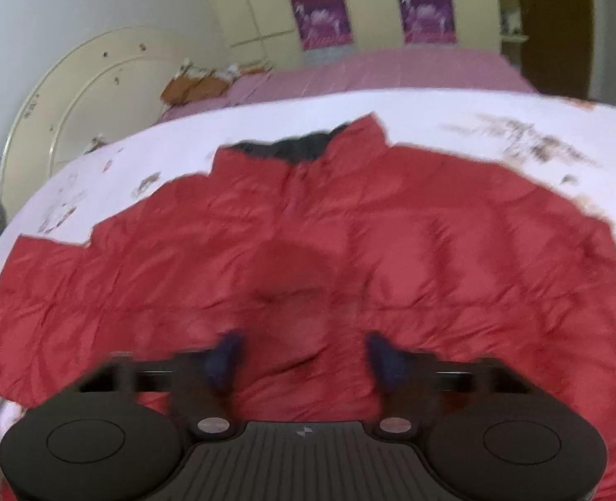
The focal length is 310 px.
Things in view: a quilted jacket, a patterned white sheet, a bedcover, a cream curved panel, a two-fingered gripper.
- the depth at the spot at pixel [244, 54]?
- I'd estimate 198.3cm.
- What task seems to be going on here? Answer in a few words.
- Folding a jacket on a bed
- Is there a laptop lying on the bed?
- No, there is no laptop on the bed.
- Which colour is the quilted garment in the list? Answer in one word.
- Red
